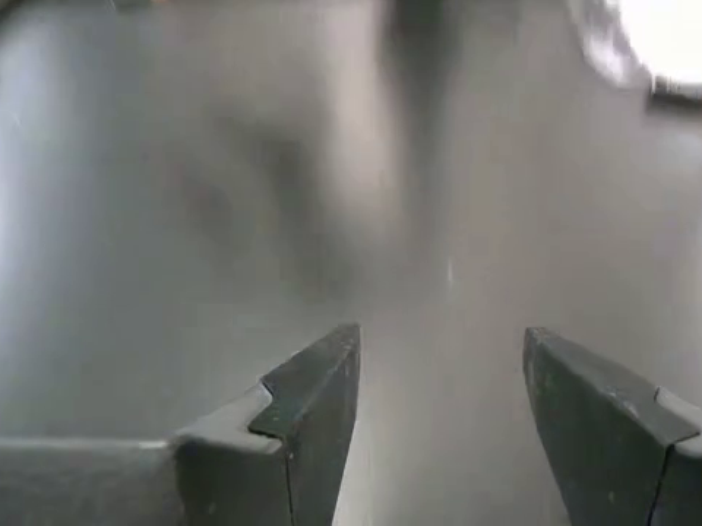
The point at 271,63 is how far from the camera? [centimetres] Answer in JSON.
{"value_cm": 37.9}
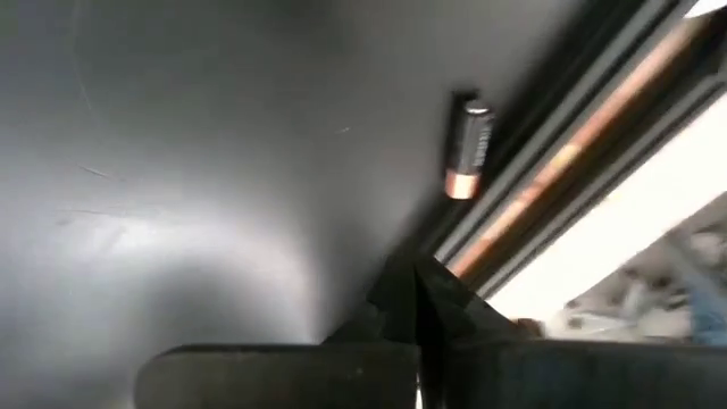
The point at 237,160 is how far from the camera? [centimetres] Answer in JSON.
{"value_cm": 15.2}
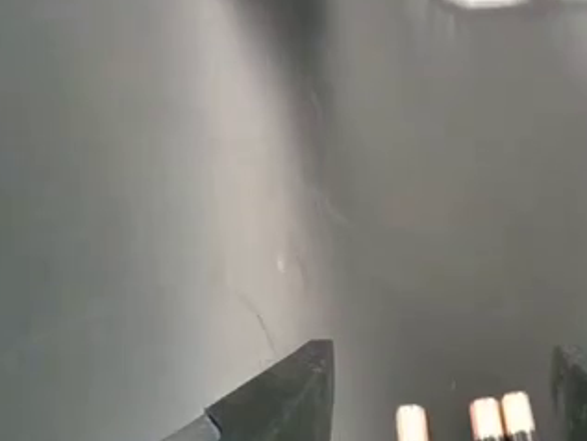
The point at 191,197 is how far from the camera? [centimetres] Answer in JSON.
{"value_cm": 30.5}
